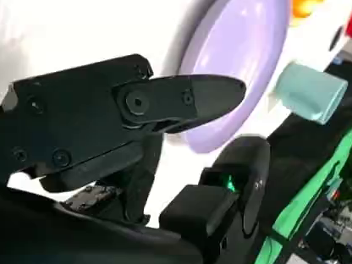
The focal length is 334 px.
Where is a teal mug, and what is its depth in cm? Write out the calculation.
Position in the image: (305, 91)
Endpoints: (300, 116), (317, 70)
Size in pixels = sqrt((317 - 300)^2 + (116 - 70)^2) = 49 px
True size ≈ 7.9 cm
Depth = focal length * true size / size in pixels = 334 * 7.9 / 49 = 53.8 cm
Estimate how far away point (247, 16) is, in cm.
35.2
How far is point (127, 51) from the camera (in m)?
0.254
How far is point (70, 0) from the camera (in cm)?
19.7
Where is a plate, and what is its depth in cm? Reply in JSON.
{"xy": [234, 55], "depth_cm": 37.3}
